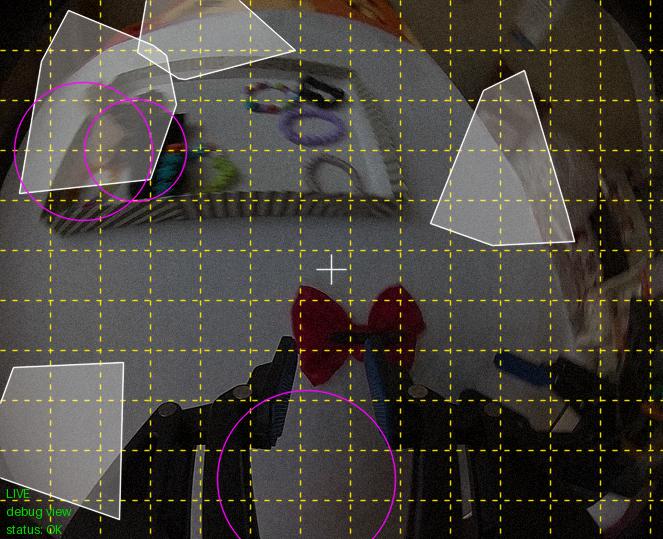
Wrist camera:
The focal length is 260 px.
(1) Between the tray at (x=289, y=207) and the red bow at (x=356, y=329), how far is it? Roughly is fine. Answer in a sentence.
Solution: Taking depth into account, the red bow at (x=356, y=329) and the tray at (x=289, y=207) are 10 cm apart.
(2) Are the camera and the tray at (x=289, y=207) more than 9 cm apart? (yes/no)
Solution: yes
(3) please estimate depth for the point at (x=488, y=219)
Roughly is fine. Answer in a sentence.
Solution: In this image, the depth of the point at (x=488, y=219) is roughly 29 cm.
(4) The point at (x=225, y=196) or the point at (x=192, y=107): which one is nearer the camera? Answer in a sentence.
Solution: Of the point at (x=225, y=196) and the point at (x=192, y=107), the one in front from the camera's view is the point at (x=225, y=196).
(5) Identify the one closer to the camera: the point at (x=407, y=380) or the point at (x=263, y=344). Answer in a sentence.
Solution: In the comparison between the point at (x=407, y=380) and the point at (x=263, y=344), the closer to the camera is the point at (x=407, y=380).
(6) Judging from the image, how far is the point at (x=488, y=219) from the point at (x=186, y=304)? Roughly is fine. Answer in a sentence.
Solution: The 3D distance between the point at (x=488, y=219) and the point at (x=186, y=304) comes to 36 cm.
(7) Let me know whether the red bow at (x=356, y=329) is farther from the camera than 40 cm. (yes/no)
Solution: no
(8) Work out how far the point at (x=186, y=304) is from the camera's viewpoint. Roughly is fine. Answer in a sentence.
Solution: The distance from the camera to the point at (x=186, y=304) is 16 cm.
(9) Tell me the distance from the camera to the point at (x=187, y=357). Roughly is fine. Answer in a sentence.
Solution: From the viewpoint of this photo, the point at (x=187, y=357) is 15 cm away.
